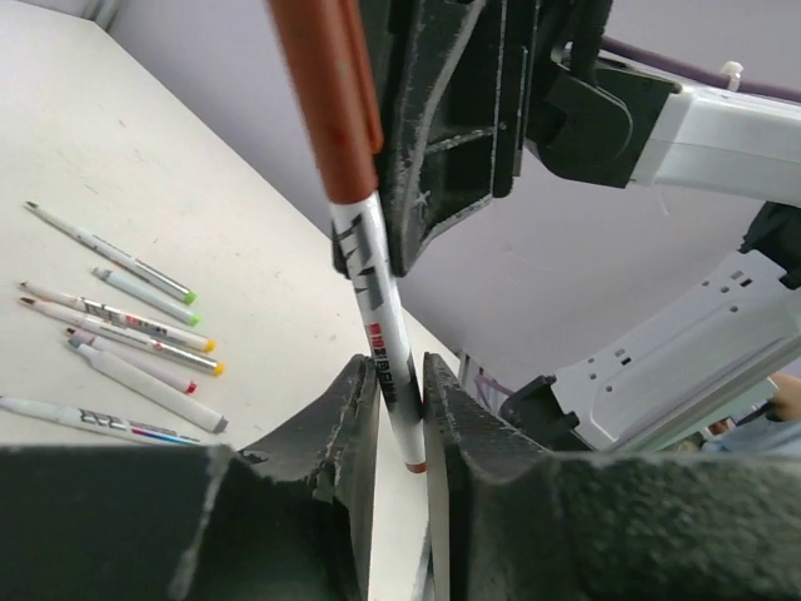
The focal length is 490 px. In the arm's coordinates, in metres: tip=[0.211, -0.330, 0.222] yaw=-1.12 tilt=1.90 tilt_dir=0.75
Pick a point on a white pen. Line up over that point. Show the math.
White pen: at (382, 326)
Spot straight below the gripper: below the image
Error right in the image ≈ -0.020 m
Error up in the image ≈ -0.023 m (measured in the arm's xy plane; from this camera angle, the point appears above the landing spot)
Image right, in the arm's axes = (cos(yaw), sin(yaw)) = (cos(-1.12), sin(-1.12)) = (0.436, -0.900)
Image up, in the arm's axes = (-sin(yaw), cos(yaw)) = (0.900, 0.436)
Move = error right × image right + error up × image up = -0.020 × (0.436, -0.900) + (-0.023) × (0.900, 0.436) = (-0.029, 0.008) m
Target = tip + move = (0.211, -0.330) + (-0.029, 0.008) = (0.182, -0.322) m
Length of the move = √((-0.029)² + 0.008²) = 0.030 m
Lined up before the move (within 0.02 m)? 0.030 ≥ 0.02, so no
